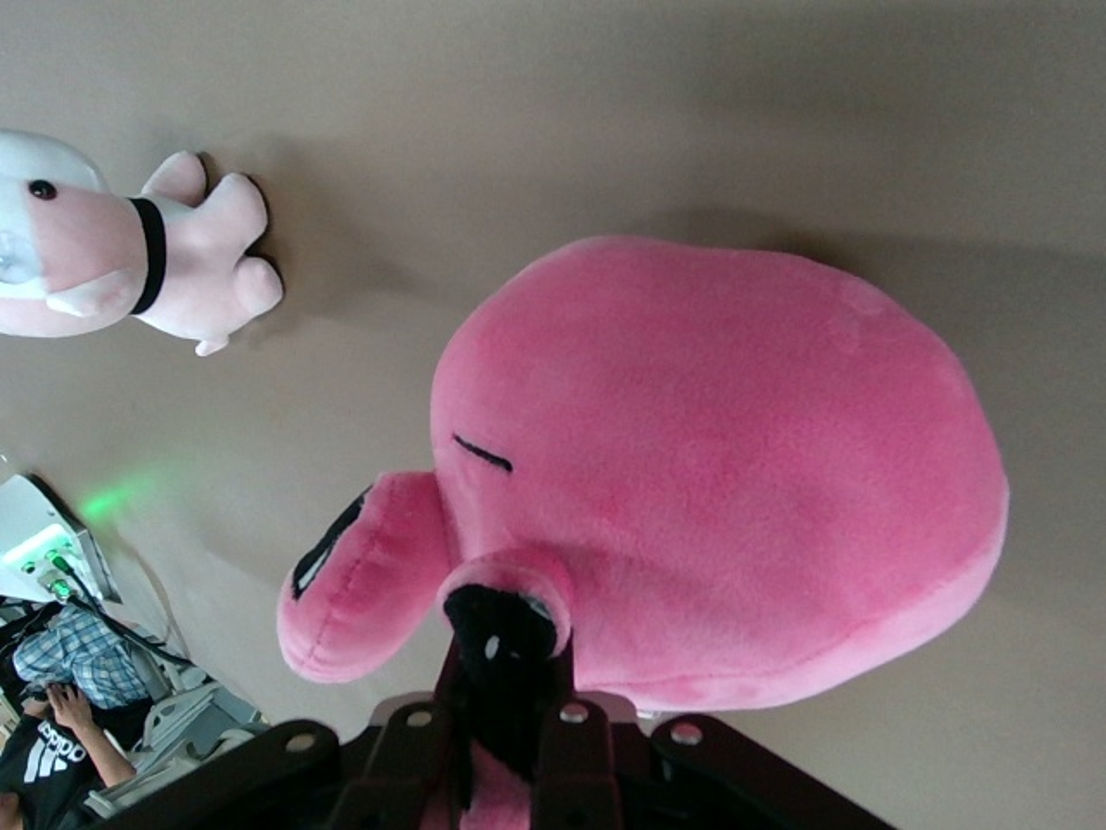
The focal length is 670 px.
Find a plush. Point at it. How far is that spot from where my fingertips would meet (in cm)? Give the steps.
Where the fingertips would meet: at (513, 661), depth ≈ 16.4 cm
Plush: at (723, 467), depth ≈ 16.0 cm
Forward = object depth − fingertip depth = 16.0 − 16.4 = -0.4 cm
Right of the fingertips ≈ 5.0 cm
Down from the fingertips ≈ -4.8 cm
Straight-line distance = √(forward² + right² + down²) = √((-0.4)² + 5.0² + (-4.8)²) = 6.9 cm
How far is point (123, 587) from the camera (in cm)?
104.2
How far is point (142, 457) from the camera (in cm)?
75.4
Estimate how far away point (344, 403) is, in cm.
50.1
